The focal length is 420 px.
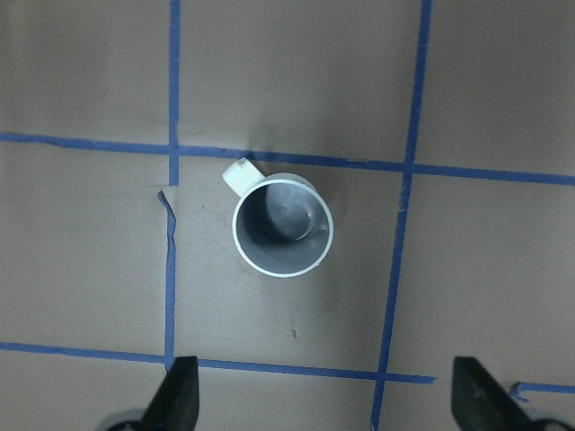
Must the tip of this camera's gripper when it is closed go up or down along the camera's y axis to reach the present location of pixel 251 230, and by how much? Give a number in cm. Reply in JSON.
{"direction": "up", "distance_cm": 4.3}

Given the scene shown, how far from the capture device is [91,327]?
1.525ft

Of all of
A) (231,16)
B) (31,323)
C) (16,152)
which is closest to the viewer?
(231,16)

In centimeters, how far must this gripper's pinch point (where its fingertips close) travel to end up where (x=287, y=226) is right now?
28.5

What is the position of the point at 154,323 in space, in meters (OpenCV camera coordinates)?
(-0.152, 0.122, 0.464)

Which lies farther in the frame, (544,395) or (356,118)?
(544,395)

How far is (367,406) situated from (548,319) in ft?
0.746

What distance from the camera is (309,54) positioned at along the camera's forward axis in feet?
1.333

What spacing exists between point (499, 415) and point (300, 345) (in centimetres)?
37.2

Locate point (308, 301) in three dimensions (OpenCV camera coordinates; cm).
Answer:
(1.9, 9.6, 45.9)

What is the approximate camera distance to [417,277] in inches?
17.84

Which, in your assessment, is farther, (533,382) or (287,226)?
(533,382)

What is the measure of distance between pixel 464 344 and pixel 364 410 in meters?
0.140

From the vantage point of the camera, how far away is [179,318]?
0.463 metres

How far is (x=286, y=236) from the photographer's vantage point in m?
0.443

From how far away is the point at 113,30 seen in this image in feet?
1.317

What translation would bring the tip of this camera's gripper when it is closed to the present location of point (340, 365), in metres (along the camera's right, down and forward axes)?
(0.044, 0.115, 0.315)

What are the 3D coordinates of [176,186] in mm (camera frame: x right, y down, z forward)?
(-119, -30, 432)

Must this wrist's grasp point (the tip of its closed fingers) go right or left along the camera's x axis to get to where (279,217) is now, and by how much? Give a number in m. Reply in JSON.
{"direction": "left", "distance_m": 0.024}

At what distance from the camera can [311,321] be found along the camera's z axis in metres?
0.464

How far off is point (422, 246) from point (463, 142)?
115 mm

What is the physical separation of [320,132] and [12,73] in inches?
12.25

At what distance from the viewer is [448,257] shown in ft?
1.471

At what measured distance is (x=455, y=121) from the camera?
0.419m

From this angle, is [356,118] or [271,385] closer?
[356,118]

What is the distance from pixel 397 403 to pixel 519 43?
409 millimetres

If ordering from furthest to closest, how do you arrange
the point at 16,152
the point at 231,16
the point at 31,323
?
the point at 31,323, the point at 16,152, the point at 231,16
